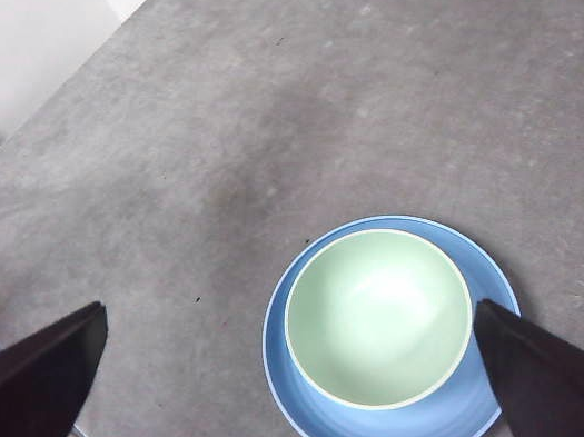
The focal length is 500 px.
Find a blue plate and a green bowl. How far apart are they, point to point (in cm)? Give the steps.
Blue plate: pixel (423, 431), depth ≈ 35.8 cm
Green bowl: pixel (378, 314), depth ≈ 41.9 cm
Difference in the image plane ≈ 7.2 cm
Depth difference = 41.9 − 35.8 = 6.1 cm
Total distance = √(difference in the image plane² + depth difference²) = √(7.2² + 6.1²) = 9.4 cm
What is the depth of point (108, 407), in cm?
45.6
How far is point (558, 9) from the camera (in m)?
0.547
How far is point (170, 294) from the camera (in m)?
0.503
